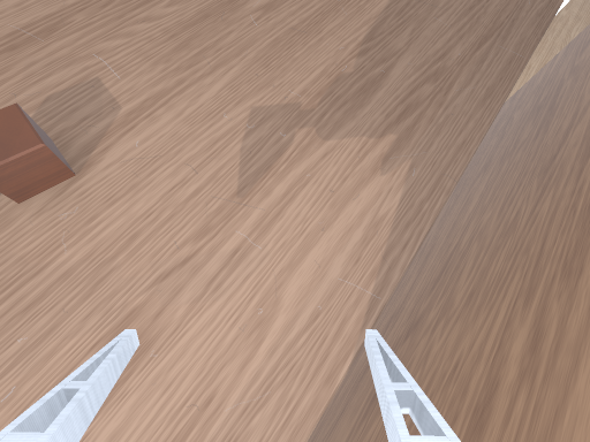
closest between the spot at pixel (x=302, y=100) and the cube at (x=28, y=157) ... The cube at (x=28, y=157)
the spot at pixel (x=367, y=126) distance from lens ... 11.2 in
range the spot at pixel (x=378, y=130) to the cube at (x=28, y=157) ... 10.5 in
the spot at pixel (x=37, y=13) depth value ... 10.8 in
